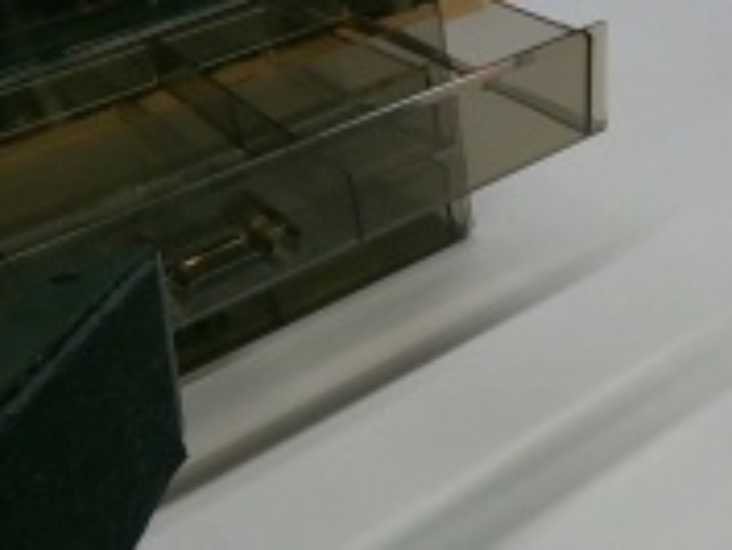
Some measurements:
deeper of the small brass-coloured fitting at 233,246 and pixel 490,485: Pixel 490,485.
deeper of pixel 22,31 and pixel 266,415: Pixel 22,31.
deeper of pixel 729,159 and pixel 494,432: Pixel 729,159.
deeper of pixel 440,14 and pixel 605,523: Pixel 440,14.
